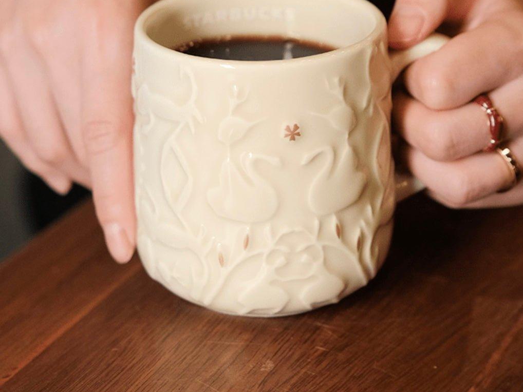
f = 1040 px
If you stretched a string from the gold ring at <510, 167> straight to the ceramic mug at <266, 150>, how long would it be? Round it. Around 4 inches, point to point.
